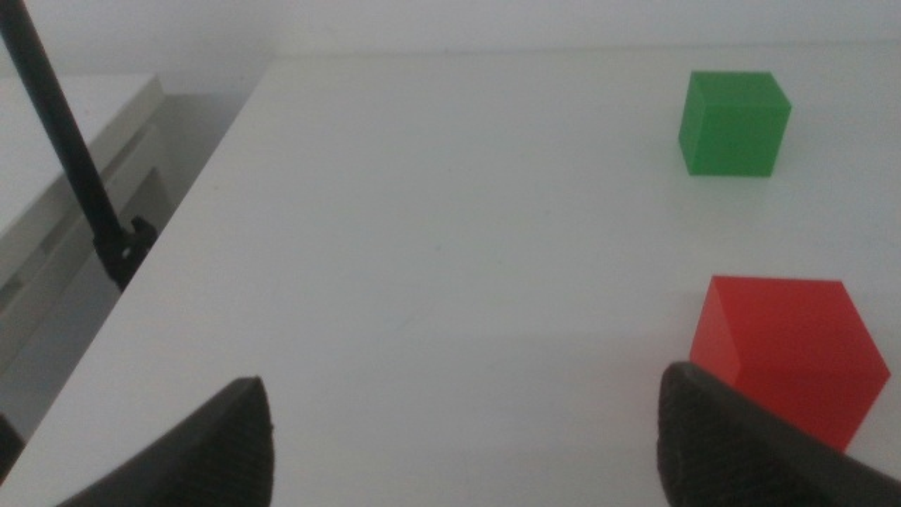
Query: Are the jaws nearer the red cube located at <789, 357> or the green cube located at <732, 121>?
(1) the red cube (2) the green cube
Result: (1) the red cube
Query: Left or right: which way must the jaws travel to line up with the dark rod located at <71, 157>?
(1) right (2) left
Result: (2) left
